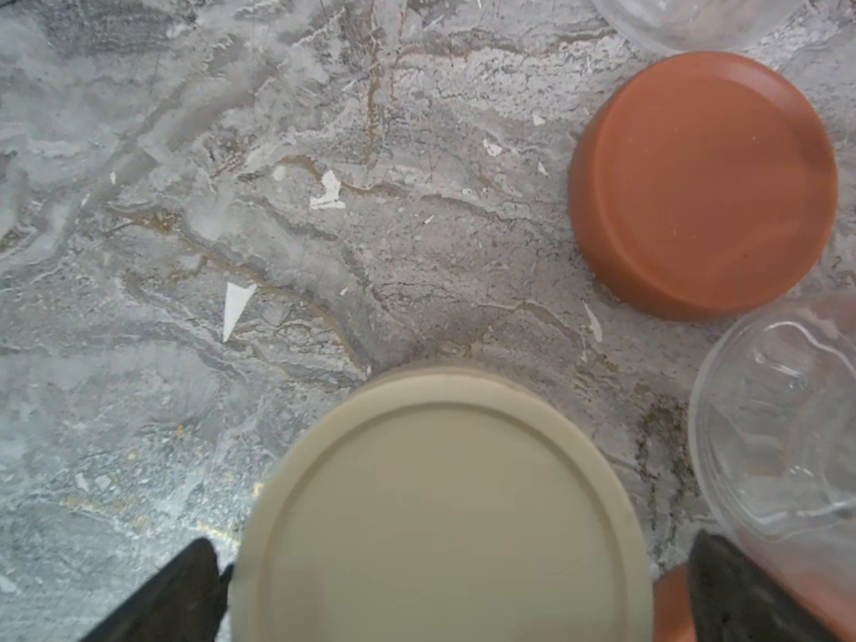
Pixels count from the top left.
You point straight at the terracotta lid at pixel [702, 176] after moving 0.078 meters to the right and 0.047 meters up.
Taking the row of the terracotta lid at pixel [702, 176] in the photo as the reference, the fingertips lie below it.
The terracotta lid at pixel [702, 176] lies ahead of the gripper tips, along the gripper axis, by 0.097 meters.
